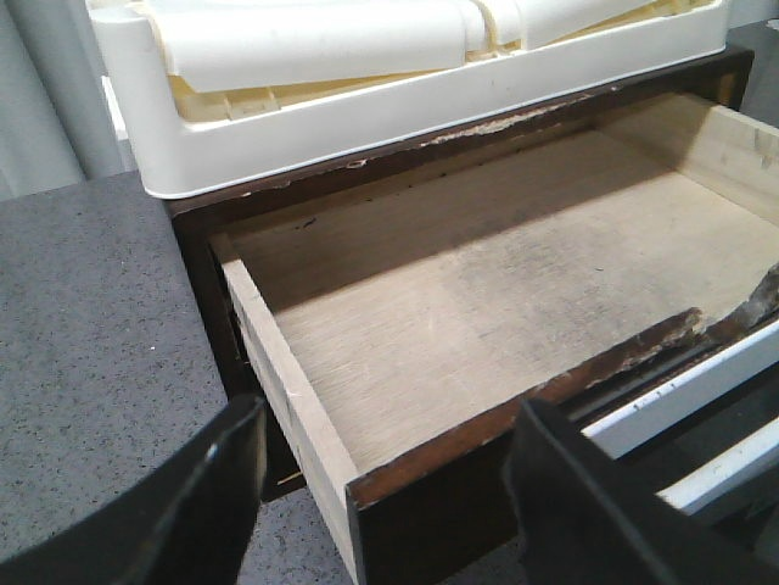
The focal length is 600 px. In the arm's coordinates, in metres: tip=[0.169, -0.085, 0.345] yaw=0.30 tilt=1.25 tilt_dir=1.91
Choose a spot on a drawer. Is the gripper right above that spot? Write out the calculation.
Drawer: pixel (455, 287)
Spot straight below the gripper: below the image
Gap right in the image ≈ 0.029 m
Gap up in the image ≈ 0.192 m
Image right, in the arm's axes = (cos(yaw), sin(yaw)) = (cos(0.30), sin(0.30)) = (0.955, 0.296)
Image up, in the arm's axes = (-sin(yaw), cos(yaw)) = (-0.296, 0.955)
Move = gap right × image right + gap up × image up = 0.029 × (0.955, 0.296) + 0.192 × (-0.296, 0.955) = (-0.029, 0.192) m
New position = tip + move = (0.169, -0.085) + (-0.029, 0.192) = (0.140, 0.107) m
Length of the move = √((-0.029)² + 0.192²) = 0.194 m
Lined up (within 0.02 m)? 0.194 ≥ 0.02, so no
